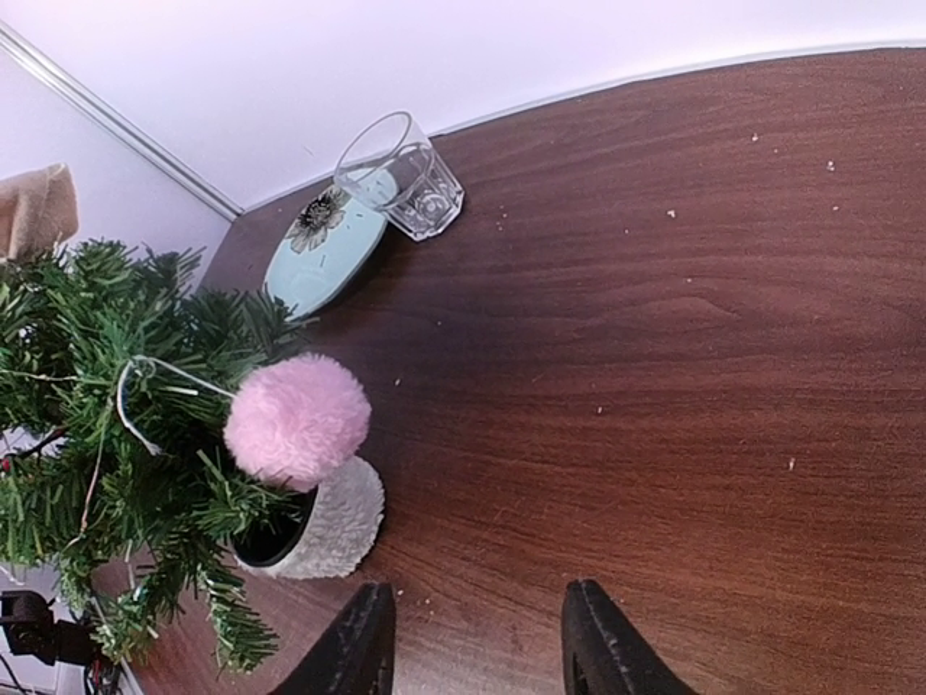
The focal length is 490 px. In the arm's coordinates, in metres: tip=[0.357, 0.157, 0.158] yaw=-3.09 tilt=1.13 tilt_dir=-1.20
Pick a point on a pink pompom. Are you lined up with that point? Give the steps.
Pink pompom: pixel (300, 409)
Spot straight below the gripper: (651, 616)
Gap right in the image ≈ -0.077 m
Gap up in the image ≈ 0.071 m
Image right, in the arm's axes = (cos(yaw), sin(yaw)) = (cos(-3.09), sin(-3.09)) = (-0.999, -0.052)
Image up, in the arm's axes = (-sin(yaw), cos(yaw)) = (0.052, -0.999)
Move = gap right * image right + gap up * image up = -0.077 * (-0.999, -0.052) + 0.071 * (0.052, -0.999) = (0.081, -0.067) m
Goal = tip + move = (0.357, 0.157) + (0.081, -0.067) = (0.438, 0.090) m
Length of the move = sqrt(0.081^2 + (-0.067)^2) = 0.105 m
Lined up (within 0.02 m)? 0.105 >= 0.02, so no
